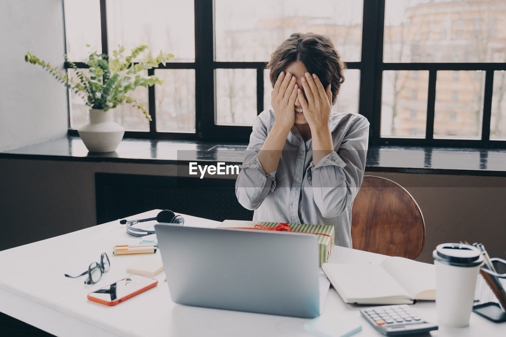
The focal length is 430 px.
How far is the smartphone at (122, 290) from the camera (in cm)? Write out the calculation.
Edges: (95, 302), (151, 278)
Real size parallel to the image plane ≈ 12.5 cm
Size in pixels = √((151 − 95)² + (302 − 278)²) = 61 px
Distance from the camera = focal length × real size ÷ size in pixels = 430 × 12.5 ÷ 61 = 88.1 cm
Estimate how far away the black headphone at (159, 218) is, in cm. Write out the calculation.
Edges: (126, 229), (182, 216)
Real size parallel to the image plane ≈ 16.7 cm
Size in pixels = √((182 − 126)² + (229 − 216)²) = 57 px
Distance from the camera = focal length × real size ÷ size in pixels = 430 × 16.7 ÷ 57 = 126.0 cm
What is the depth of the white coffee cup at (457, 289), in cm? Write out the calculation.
Edges: (457, 243), (457, 327)
Real size parallel to the image plane ≈ 13.8 cm
Size in pixels = 327 − 243 = 84 px
Distance from the camera = focal length × real size ÷ size in pixels = 430 × 13.8 ÷ 84 = 70.6 cm
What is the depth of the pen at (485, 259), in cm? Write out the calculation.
Edges: (477, 242), (493, 271)
Real size parallel to the image plane ≈ 5.8 cm
Size in pixels = √((493 − 477)² + (271 − 242)²) = 33 px
Distance from the camera = focal length × real size ÷ size in pixels = 430 × 5.8 ÷ 33 = 75.6 cm
